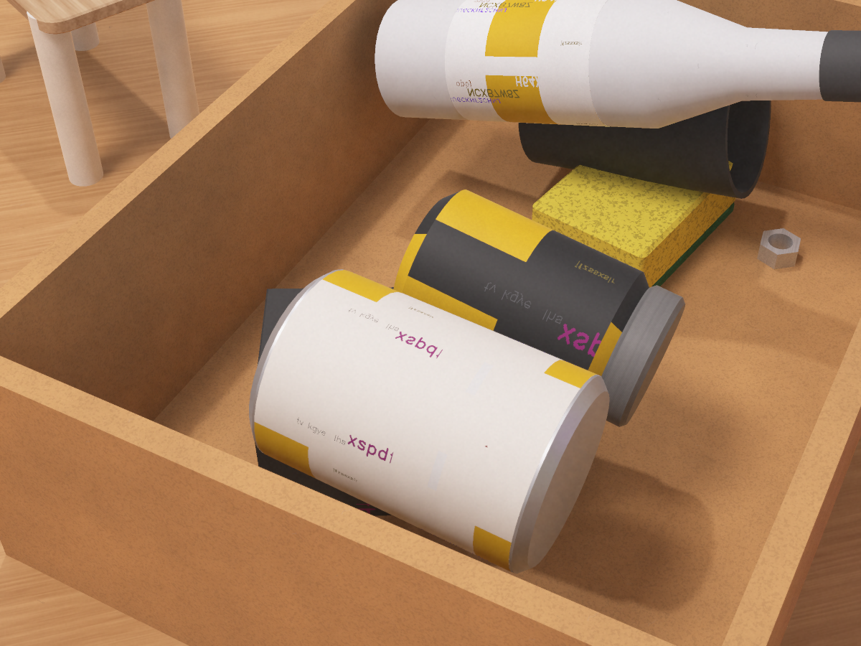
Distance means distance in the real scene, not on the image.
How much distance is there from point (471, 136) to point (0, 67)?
0.974 ft

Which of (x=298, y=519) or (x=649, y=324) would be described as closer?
(x=298, y=519)

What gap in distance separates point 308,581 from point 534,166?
36.1cm

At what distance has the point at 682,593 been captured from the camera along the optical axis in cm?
52.0

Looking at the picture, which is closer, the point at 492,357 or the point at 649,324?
the point at 492,357

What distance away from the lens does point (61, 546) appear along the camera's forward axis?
19.97 inches

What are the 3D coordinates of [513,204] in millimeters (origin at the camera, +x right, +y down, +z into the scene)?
(45, -65, 702)

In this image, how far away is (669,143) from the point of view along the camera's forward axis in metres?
0.623

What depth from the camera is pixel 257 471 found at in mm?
417

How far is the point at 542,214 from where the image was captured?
643 millimetres

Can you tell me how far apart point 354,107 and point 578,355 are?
0.801ft

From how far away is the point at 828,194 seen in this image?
0.699 metres

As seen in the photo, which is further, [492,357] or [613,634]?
[492,357]

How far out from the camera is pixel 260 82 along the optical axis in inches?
22.84

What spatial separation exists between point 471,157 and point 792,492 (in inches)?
14.52

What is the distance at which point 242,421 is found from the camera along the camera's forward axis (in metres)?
0.589

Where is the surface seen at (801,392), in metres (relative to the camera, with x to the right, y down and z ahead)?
(0.173, 0.033, 0.599)

